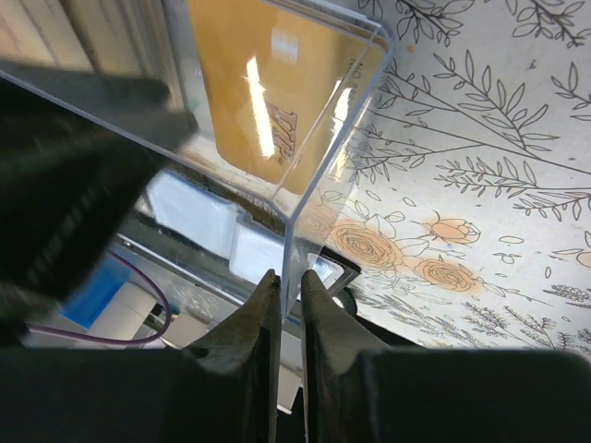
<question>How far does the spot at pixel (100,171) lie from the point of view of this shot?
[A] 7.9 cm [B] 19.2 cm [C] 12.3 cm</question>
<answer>C</answer>
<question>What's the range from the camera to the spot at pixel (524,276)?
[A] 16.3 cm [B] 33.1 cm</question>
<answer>A</answer>
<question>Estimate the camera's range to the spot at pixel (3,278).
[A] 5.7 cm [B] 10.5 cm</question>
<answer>B</answer>
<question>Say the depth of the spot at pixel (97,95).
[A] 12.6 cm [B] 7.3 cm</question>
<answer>A</answer>
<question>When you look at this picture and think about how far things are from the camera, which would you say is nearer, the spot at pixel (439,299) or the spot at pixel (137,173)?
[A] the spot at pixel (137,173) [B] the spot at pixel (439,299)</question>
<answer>A</answer>
